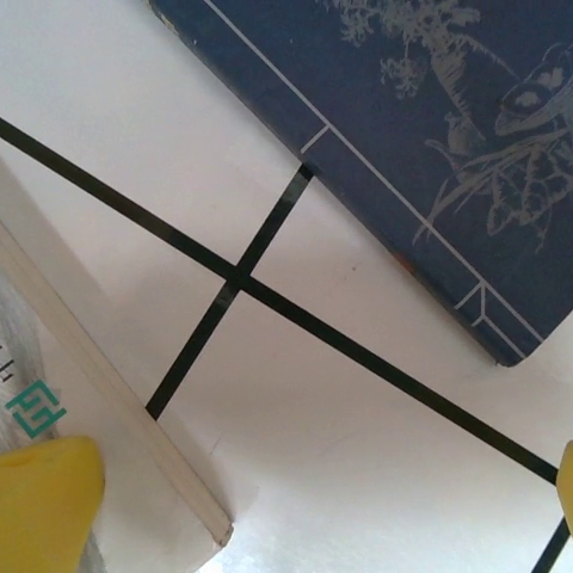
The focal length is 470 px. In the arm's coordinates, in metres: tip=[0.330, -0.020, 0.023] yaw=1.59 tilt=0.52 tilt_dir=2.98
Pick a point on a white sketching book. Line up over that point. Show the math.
White sketching book: pixel (31, 379)
Going straight down, the gripper lands at: (323, 438)
Gap right in the image ≈ -0.068 m
Gap up in the image ≈ 0.014 m
Image right, in the arm's axes = (cos(yaw), sin(yaw)) = (cos(1.59), sin(1.59)) = (-0.019, 1.000)
Image up, in the arm's axes = (-sin(yaw), cos(yaw)) = (-1.000, -0.019)
Move = gap right × image right + gap up × image up = -0.068 × (-0.019, 1.000) + 0.014 × (-1.000, -0.019) = (-0.013, -0.068) m
New position = tip + move = (0.330, -0.020) + (-0.013, -0.068) = (0.317, -0.088) m
Distance to move = √((-0.013)² + (-0.068)²) = 0.069 m
Already lined up (within 0.02 m)? 0.069 ≥ 0.02, so no
